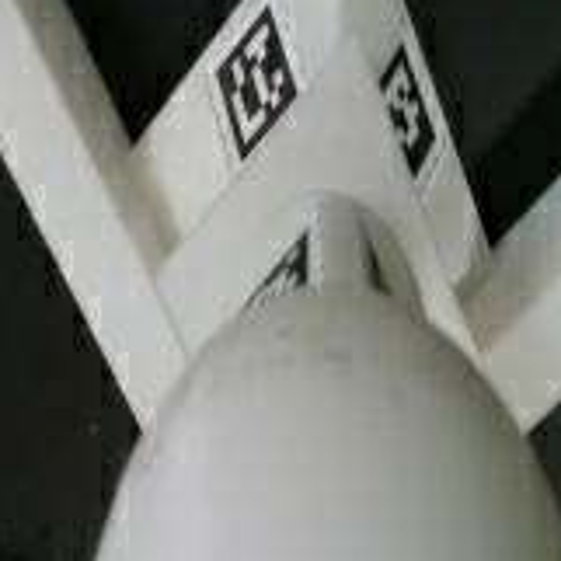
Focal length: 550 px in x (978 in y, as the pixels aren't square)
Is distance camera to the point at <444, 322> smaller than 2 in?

no

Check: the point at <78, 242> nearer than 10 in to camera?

yes

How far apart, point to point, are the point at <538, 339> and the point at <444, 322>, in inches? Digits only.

2.1

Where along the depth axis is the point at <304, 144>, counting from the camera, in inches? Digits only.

4.8

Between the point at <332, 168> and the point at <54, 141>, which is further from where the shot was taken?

point at <54, 141>

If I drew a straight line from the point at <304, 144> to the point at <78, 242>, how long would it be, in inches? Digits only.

3.0

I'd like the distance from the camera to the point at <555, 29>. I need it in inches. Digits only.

7.0

